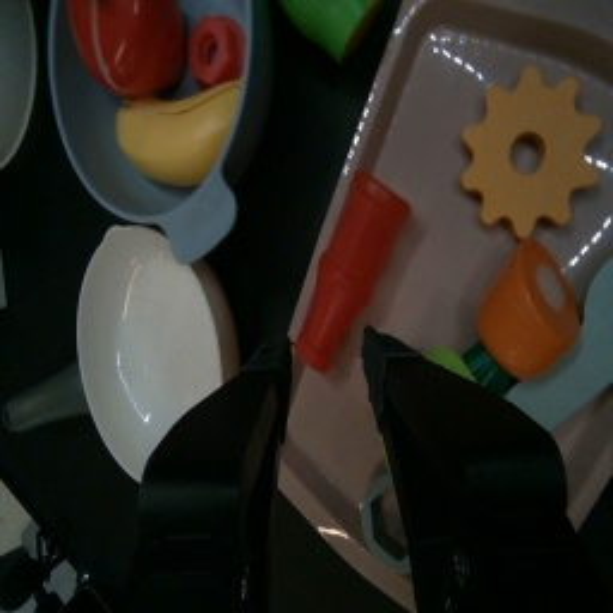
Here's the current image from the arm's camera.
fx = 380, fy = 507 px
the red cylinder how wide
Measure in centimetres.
3.0cm
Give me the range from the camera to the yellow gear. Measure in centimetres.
18.5cm
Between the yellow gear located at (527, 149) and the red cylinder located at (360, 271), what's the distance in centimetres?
9.4cm
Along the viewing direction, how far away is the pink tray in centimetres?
19.5cm
